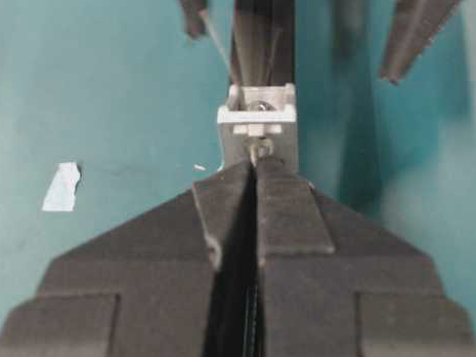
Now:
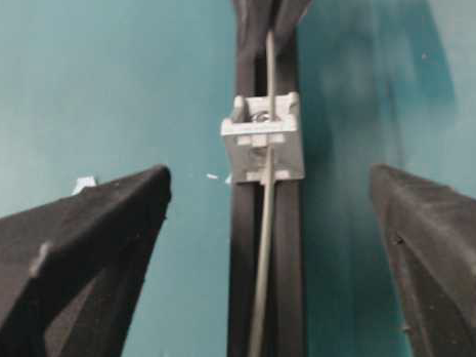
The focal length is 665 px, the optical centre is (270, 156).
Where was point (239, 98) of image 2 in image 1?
[234, 87]
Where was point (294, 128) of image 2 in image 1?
[292, 119]
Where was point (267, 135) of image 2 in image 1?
[265, 125]
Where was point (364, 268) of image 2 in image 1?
hidden
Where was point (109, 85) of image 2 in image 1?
[95, 70]
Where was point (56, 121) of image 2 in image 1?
[39, 104]
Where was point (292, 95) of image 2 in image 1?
[289, 87]
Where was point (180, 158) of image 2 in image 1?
[167, 148]
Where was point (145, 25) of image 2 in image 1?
[136, 10]
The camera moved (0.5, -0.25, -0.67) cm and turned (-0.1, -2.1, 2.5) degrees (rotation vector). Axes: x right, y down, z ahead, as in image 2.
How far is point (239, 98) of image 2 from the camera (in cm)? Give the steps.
Match in image 1: (234, 87)
Lens distortion: small
Corrected for the turn = (234, 87) rotated by (0.1, 2.1, -2.5) degrees = (255, 87)
Parallax in x = 255 - 239 = 16 px
Pixels from centre = 255 - 270 = -15 px
Depth = (focal length × move right - pixels from centre × move ahead) / parallax = (665 × 0.5 - (-15) × (-0.67)) / 16 = (332.5 - 10.05) / 16 = 322.45 / 16 = 20.2 cm
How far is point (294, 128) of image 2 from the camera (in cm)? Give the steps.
Match in image 1: (292, 119)
Lens distortion: small
Corrected for the turn = (292, 119) rotated by (0.1, 2.1, -2.5) degrees = (315, 116)
Parallax in x = 315 - 294 = 21 px
Pixels from centre = 315 - 270 = 45 px
Depth = (focal length × move right - pixels from centre × move ahead) / parallax = (665 × 0.5 - 45 × (-0.67)) / 21 = (332.5 - (-30.15)) / 21 = 362.65 / 21 = 17.3 cm
